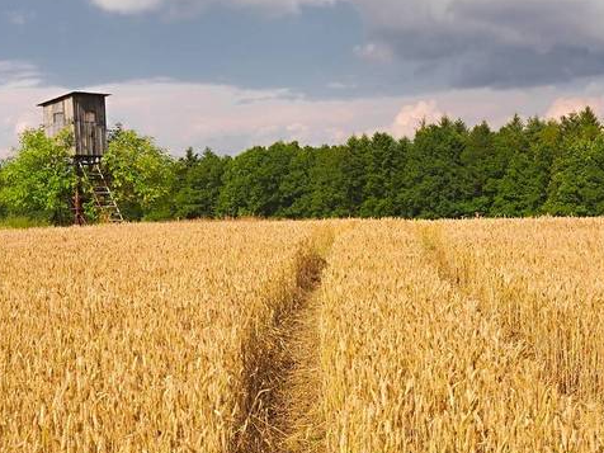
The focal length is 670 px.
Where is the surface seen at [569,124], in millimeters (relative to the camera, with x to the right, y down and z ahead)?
(29517, -11210, 74858)

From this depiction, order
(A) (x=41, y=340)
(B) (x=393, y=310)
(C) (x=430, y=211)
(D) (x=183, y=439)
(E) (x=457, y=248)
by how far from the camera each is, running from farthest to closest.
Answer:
1. (C) (x=430, y=211)
2. (E) (x=457, y=248)
3. (B) (x=393, y=310)
4. (A) (x=41, y=340)
5. (D) (x=183, y=439)

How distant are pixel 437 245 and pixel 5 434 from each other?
55.5 ft

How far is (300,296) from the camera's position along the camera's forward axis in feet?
41.1

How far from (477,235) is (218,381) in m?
14.2

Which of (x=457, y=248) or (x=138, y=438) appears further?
(x=457, y=248)

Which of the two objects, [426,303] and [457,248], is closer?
[426,303]

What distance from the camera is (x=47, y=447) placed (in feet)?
12.2

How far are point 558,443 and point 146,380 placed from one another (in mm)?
2686

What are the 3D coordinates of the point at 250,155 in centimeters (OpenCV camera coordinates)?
(-558, -768, 7256)

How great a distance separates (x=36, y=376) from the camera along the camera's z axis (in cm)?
494

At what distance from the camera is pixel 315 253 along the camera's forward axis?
18359 millimetres

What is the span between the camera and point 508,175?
2350 inches

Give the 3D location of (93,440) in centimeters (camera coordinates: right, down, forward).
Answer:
(-117, 120, 370)

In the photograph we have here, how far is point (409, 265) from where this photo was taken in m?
11.0

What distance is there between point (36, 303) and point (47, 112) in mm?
41830

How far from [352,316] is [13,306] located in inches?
169

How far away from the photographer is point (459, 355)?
526 cm

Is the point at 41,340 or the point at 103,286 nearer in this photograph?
the point at 41,340

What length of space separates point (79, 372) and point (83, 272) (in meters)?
7.92

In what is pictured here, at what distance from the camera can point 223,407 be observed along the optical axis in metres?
4.19

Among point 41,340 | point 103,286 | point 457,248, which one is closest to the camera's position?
point 41,340

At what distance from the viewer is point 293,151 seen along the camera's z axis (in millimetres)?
72592
